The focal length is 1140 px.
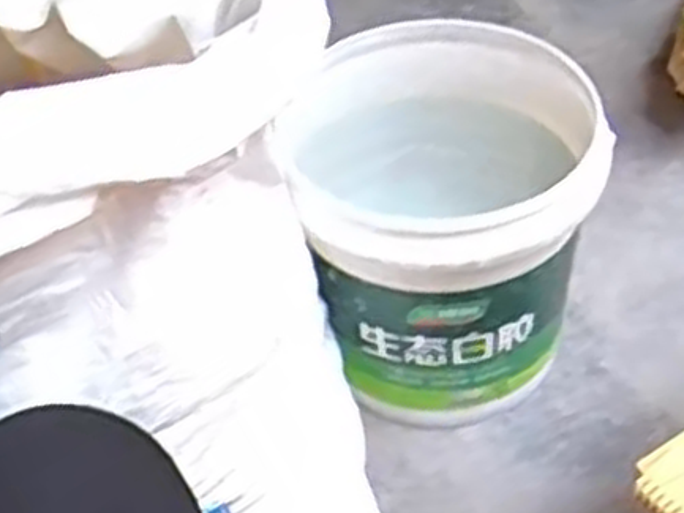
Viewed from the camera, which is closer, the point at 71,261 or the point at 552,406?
the point at 71,261

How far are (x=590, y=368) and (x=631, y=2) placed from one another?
2.018ft

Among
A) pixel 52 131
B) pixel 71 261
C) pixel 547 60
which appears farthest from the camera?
pixel 547 60

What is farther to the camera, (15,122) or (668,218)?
(668,218)

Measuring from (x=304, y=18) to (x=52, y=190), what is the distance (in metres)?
0.17

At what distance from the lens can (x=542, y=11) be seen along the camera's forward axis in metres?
1.47

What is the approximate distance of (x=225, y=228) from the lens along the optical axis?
2.223 feet

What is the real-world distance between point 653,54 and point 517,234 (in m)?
0.63

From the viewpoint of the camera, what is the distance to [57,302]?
63.2 cm

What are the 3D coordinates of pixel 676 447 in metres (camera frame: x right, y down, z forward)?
(0.136, 0.078, 0.467)

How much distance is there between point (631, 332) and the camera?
1.08m

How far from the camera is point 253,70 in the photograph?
0.57 m

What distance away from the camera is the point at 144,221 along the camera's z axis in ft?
2.01

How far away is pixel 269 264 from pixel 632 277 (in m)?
0.51

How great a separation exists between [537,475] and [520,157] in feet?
0.95

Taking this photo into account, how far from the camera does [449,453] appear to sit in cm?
99.5

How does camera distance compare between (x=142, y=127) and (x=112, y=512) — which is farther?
(x=142, y=127)

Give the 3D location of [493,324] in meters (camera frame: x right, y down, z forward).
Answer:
(0.121, 0.054, 0.910)

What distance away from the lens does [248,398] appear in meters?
0.76

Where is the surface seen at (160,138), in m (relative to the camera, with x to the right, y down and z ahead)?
(-0.088, -0.057, 0.548)

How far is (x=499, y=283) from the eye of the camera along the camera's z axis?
0.88 metres

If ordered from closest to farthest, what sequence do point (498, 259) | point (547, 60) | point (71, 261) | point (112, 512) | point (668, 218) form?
point (112, 512) < point (71, 261) < point (498, 259) < point (547, 60) < point (668, 218)

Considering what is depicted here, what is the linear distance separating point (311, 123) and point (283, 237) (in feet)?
0.88
